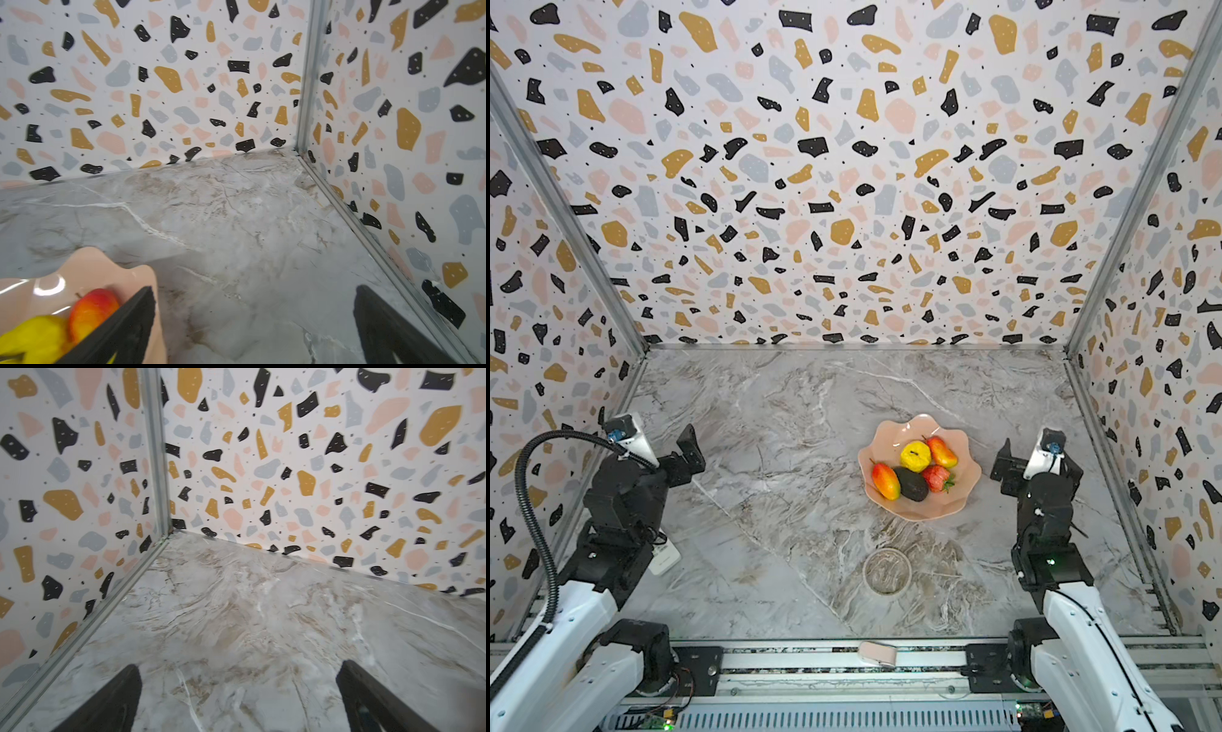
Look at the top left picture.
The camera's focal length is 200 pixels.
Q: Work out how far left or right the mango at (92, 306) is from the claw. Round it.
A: Something like 0.17 meters to the left.
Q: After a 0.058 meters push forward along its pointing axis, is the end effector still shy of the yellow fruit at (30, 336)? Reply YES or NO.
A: NO
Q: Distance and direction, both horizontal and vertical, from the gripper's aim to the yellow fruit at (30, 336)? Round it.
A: Approximately 0.20 meters to the left and 0.12 meters down.
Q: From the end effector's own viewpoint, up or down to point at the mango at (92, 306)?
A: Down, in its own frame.
